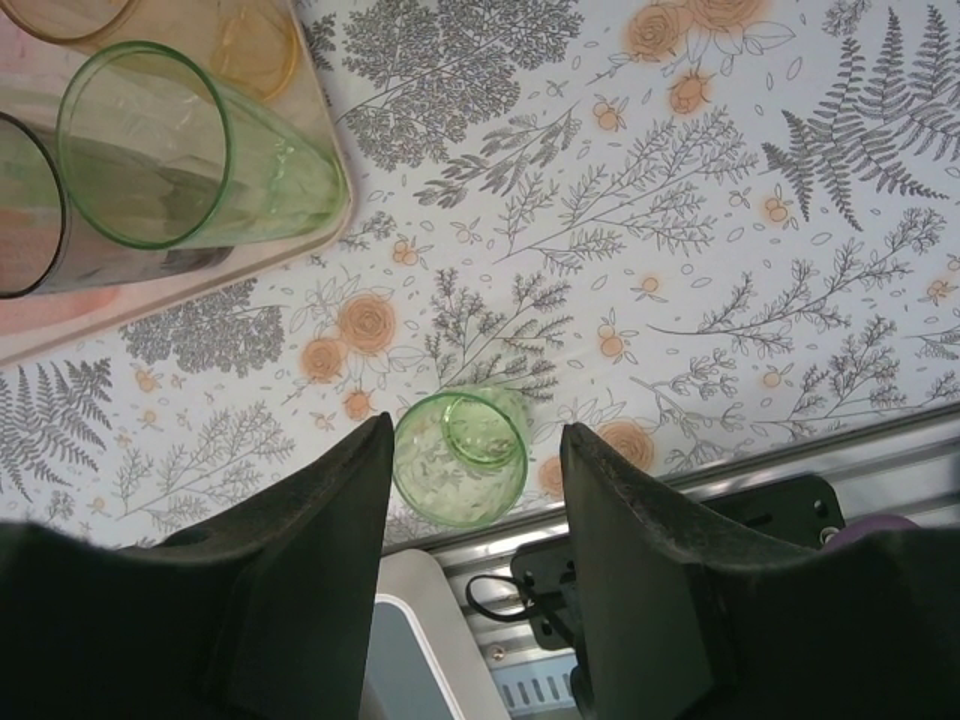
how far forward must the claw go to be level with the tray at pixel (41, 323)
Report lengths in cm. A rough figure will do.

22

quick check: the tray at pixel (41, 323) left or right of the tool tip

left

